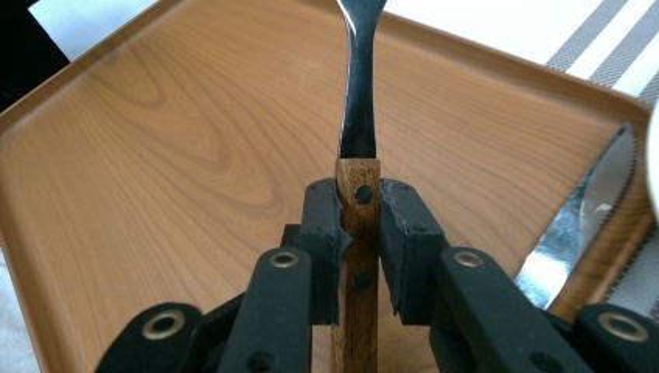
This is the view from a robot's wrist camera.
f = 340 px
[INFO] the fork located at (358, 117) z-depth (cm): 9
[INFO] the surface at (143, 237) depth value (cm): 19
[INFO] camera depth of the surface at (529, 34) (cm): 20
